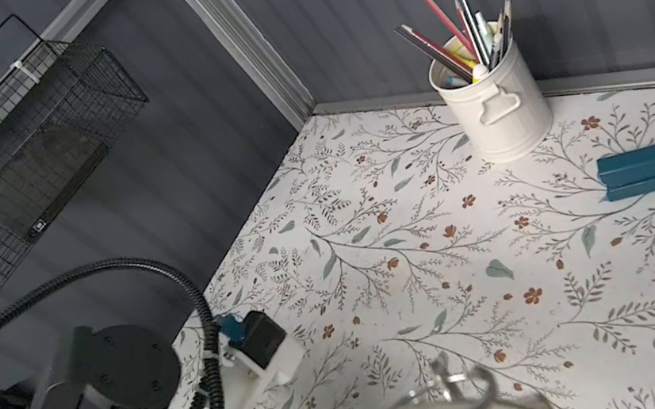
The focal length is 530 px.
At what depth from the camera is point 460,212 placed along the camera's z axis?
60.3cm

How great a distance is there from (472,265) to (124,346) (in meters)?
0.362

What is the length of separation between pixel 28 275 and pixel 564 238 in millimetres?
674

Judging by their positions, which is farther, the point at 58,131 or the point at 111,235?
the point at 111,235

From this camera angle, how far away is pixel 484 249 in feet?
1.818

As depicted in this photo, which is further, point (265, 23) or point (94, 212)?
point (265, 23)

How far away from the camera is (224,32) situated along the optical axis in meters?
0.881

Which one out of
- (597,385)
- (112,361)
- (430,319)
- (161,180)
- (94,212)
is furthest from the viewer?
(161,180)

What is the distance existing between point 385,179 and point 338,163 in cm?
11.0

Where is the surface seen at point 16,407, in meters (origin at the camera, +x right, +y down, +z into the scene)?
(-0.180, 0.110, 0.310)

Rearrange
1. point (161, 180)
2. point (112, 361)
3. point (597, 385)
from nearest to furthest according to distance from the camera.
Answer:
point (112, 361), point (597, 385), point (161, 180)

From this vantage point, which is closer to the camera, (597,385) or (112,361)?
(112,361)

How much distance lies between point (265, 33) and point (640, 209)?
639 mm

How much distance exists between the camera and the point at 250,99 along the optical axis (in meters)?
0.939

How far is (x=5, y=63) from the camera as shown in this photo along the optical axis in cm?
69.0

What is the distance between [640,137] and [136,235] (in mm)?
679

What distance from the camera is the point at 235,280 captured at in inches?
31.54

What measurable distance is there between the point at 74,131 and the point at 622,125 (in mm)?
618

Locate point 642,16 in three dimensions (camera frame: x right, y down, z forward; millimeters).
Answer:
(318, -179, 537)

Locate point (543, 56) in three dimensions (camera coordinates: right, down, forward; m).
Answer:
(0.260, -0.169, 0.643)

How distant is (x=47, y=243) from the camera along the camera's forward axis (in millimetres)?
742

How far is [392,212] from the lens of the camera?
673 mm

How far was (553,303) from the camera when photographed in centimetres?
47.4
